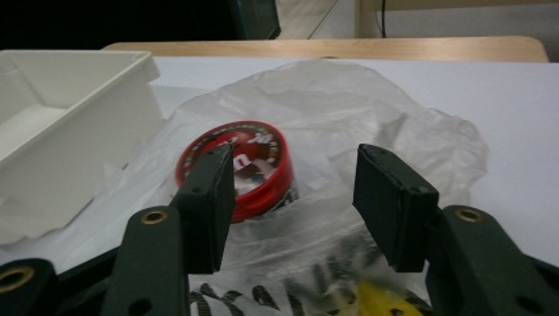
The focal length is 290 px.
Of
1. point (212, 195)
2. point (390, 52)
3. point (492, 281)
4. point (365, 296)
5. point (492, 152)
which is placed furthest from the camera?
point (390, 52)

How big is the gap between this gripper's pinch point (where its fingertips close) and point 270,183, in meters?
0.032

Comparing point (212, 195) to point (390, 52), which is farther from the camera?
point (390, 52)

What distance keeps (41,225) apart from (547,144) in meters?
0.399

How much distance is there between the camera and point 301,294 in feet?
0.469

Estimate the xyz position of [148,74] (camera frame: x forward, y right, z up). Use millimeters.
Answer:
(286, -131, 84)

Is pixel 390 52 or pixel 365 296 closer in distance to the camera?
pixel 365 296

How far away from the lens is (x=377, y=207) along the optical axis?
0.088m

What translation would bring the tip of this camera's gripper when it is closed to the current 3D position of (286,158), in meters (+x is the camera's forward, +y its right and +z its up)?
(0.037, -0.005, 0.006)

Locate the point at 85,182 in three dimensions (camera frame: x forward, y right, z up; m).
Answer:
(0.252, -0.172, -0.022)

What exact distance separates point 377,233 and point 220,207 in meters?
0.048

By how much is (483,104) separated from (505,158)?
2.70 inches

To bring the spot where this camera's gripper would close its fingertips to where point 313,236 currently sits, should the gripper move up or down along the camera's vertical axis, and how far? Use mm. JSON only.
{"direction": "down", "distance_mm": 34}

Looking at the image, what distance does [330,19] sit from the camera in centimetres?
216.2

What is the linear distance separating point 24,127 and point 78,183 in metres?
0.247

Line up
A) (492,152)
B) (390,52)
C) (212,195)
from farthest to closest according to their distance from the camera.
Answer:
(390,52), (492,152), (212,195)

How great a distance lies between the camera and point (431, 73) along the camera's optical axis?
30.5 cm

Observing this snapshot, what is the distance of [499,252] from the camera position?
0.186ft

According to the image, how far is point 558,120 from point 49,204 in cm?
41.2

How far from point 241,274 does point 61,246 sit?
184mm

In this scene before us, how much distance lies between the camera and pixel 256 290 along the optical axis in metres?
0.144

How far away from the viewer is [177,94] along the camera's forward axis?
1.280 ft

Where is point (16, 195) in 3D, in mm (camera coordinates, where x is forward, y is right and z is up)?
(206, -190, -27)

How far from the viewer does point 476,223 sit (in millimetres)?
65

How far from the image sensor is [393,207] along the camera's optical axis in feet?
0.255

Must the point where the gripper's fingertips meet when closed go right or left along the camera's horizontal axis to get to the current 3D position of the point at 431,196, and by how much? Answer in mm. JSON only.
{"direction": "right", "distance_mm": 29}

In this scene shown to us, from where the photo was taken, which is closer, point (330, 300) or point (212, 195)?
point (212, 195)
